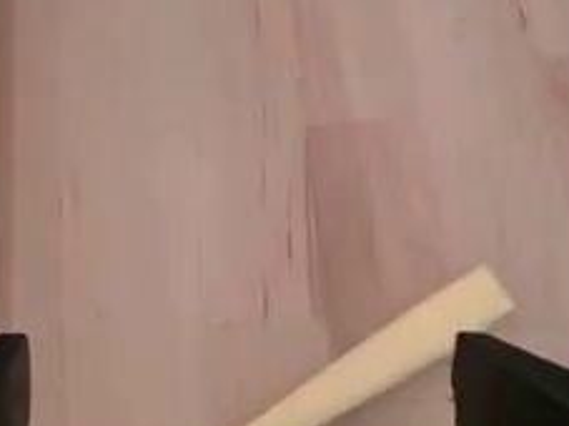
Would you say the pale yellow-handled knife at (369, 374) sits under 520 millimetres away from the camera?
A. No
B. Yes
B. Yes
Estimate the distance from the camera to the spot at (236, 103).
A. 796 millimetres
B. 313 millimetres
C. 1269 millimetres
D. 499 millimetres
B. 313 millimetres
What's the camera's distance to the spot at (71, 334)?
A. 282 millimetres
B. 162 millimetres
A. 282 millimetres
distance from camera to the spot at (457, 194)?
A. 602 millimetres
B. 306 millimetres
B. 306 millimetres
